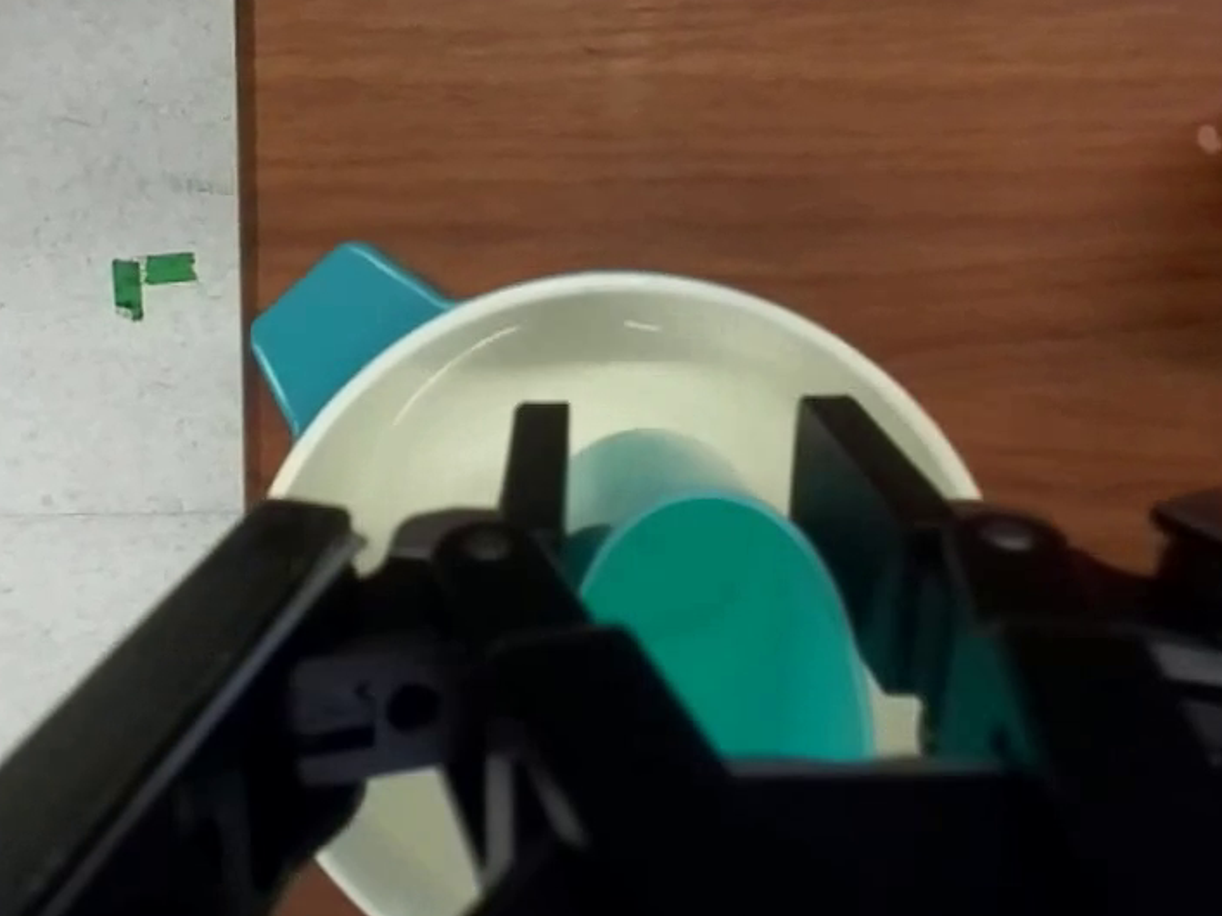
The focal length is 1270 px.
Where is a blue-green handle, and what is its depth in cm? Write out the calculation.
Position in the image: (360, 301)
Endpoints: (266, 384), (403, 268)
Size in the image = √((403 - 266)² + (384 - 268)²) = 180 px
Actual size ≈ 3.1 cm
Depth = focal length · actual size / size in the image = 1270 · 3.1 / 180 = 21.9 cm
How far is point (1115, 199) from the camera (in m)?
0.248
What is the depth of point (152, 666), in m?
0.098
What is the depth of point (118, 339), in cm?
107.2
